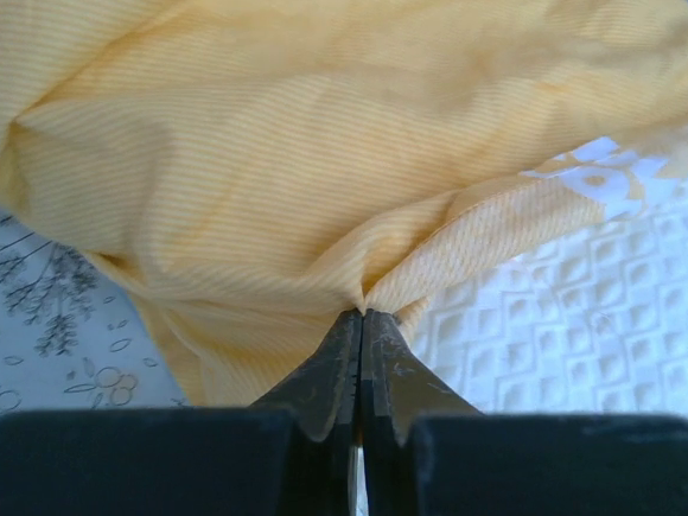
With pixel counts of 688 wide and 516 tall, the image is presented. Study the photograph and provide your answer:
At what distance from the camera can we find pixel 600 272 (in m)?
0.18

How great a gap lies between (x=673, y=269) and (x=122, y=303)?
0.23m

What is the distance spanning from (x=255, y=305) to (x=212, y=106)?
0.07 m

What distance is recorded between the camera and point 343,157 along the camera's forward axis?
0.18 meters

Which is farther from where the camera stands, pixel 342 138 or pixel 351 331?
pixel 342 138

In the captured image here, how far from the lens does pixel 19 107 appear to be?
169 millimetres

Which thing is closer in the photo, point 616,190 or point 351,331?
point 351,331

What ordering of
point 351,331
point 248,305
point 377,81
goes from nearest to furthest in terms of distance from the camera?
point 351,331
point 248,305
point 377,81

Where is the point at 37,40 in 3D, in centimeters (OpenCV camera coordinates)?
(-9.6, -6.8, 16.3)

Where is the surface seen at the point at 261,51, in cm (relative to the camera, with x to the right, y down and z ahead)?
(-3.3, -8.1, 19.9)

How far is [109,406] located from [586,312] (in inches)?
7.72

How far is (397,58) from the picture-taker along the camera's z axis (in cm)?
21.9

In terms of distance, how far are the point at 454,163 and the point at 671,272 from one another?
0.305 feet

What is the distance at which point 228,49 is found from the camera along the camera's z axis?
19.4cm

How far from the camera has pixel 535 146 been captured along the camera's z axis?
0.691ft

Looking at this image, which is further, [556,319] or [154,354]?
[154,354]

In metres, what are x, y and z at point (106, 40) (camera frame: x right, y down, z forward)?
(-0.081, -0.074, 0.175)

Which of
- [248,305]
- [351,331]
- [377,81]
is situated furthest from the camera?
[377,81]

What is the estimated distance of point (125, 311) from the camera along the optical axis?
0.770ft

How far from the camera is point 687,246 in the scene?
0.19m

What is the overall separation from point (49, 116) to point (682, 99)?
0.27 metres

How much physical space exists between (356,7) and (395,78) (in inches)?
1.64

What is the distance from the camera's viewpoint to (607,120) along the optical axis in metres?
0.22
